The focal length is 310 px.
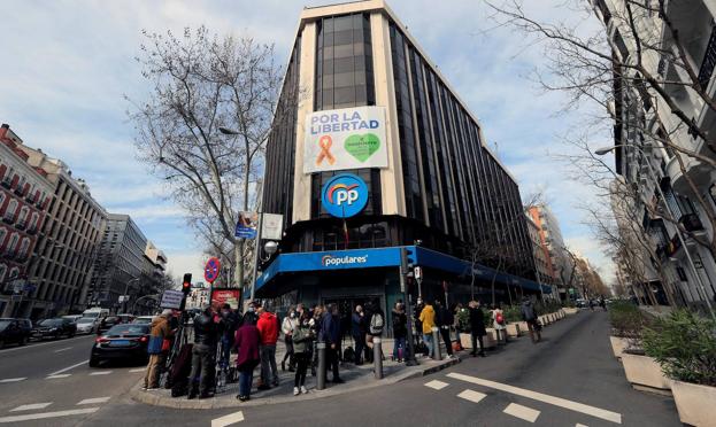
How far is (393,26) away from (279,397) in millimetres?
32002

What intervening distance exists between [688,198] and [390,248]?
19.4 metres

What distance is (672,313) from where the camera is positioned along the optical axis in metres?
5.77

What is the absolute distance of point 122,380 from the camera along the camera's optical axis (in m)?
9.36

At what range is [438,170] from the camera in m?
29.3

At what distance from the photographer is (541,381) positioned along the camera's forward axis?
750 cm

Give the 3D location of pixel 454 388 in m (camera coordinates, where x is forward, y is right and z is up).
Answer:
(7.25, 2.23, -4.04)

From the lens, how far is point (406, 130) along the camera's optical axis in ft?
84.1

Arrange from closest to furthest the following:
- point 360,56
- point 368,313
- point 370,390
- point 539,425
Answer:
point 539,425, point 370,390, point 368,313, point 360,56

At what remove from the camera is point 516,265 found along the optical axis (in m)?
46.4

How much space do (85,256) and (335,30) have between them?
192 ft

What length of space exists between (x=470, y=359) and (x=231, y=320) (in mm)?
8185

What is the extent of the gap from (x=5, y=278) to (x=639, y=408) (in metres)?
56.3

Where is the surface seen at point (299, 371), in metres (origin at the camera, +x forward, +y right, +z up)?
(7.30, -1.36, -3.67)

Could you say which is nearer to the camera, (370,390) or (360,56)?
(370,390)

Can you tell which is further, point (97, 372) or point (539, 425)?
point (97, 372)

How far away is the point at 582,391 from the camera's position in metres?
6.61

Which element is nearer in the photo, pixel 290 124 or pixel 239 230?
pixel 239 230

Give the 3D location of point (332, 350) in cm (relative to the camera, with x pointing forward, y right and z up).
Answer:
(832, -67, -364)

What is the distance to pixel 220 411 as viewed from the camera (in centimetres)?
634

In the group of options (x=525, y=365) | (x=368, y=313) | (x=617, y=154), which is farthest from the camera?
(x=617, y=154)

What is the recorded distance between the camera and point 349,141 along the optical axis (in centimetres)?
2281

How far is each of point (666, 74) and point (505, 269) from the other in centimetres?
2870
